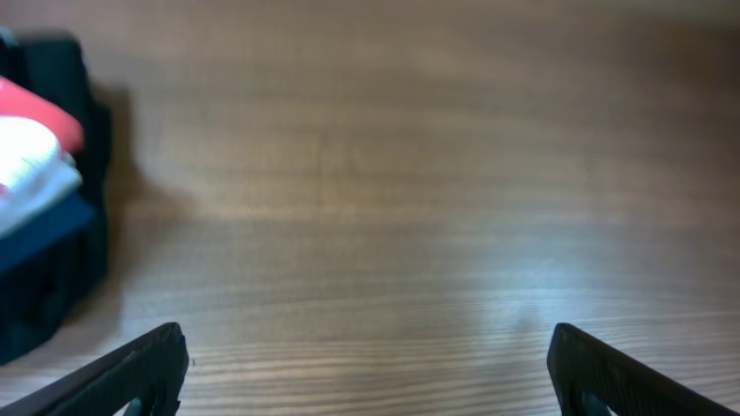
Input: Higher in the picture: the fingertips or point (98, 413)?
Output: the fingertips
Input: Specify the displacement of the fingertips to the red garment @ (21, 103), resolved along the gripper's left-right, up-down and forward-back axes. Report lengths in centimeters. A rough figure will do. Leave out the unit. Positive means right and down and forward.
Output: [-20, -3, +15]
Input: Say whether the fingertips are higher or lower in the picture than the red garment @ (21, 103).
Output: lower
